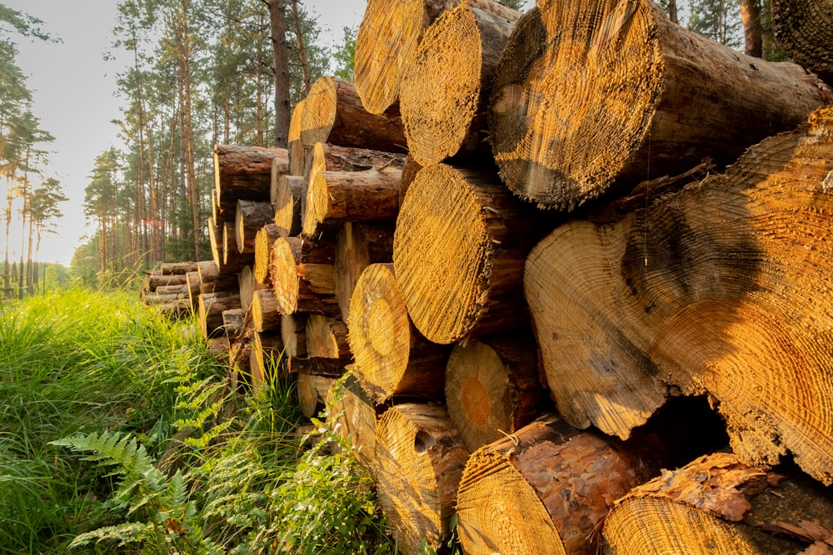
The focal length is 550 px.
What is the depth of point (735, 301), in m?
0.707
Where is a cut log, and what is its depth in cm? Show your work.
Position in the image: (461, 254)
Endpoints: (456, 169), (466, 335)
Size in the image = √((466 − 456)² + (335 − 169)²) = 166 px
Real size ≈ 31.0 cm
Depth = focal length × real size ÷ size in the image = 550 × 31.0 ÷ 166 = 102.7 cm
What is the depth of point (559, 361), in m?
0.947
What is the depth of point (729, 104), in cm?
83.9
